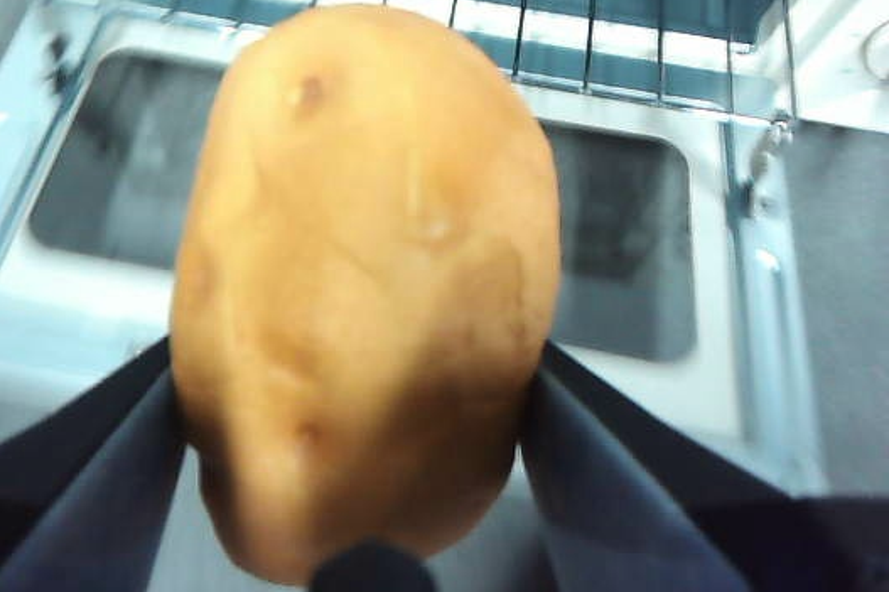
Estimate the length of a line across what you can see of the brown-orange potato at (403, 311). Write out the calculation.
True size ≈ 5.0 cm
Edges: (177, 258), (541, 344)
Size in the image = √((541 − 177)² + (344 − 258)²) = 374 px
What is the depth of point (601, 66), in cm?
30.3
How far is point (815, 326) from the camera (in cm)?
30.0
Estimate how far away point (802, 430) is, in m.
0.280
